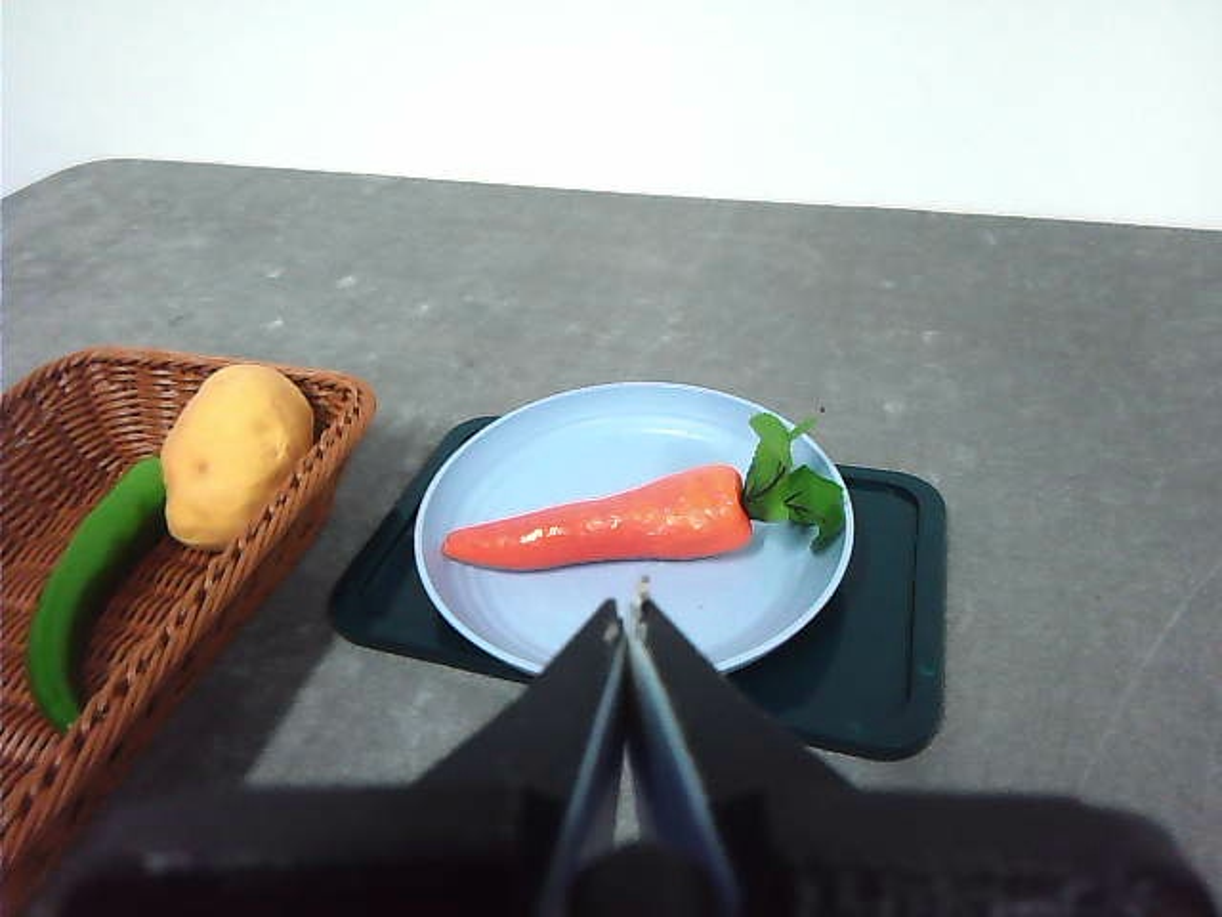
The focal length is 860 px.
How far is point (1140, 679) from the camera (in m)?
0.35
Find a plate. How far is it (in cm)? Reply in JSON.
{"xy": [596, 440], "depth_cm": 45.6}
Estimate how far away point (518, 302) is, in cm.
61.7
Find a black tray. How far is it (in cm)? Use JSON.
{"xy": [854, 682], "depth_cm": 34.5}
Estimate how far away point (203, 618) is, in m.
0.32
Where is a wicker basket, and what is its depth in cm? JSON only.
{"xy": [90, 411], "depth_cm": 46.4}
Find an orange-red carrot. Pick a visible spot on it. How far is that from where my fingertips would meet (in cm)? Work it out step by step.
Where the fingertips would meet: at (633, 662), depth ≈ 12.3 cm
Orange-red carrot: at (680, 516), depth ≈ 37.8 cm
Forward = object depth - fingertip depth = 37.8 - 12.3 = 25.5 cm
Right of the fingertips ≈ 2.3 cm
Down from the fingertips ≈ -0.3 cm
Straight-line distance = √(forward² + right² + down²) = √(25.5² + 2.3² + (-0.3)²) = 25.6 cm
